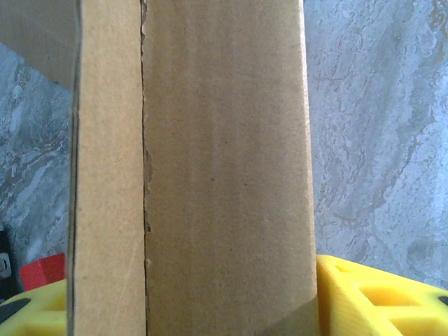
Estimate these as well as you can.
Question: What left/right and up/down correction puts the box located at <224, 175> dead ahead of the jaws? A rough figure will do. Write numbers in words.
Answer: zero centimetres to the left, then four centimetres up

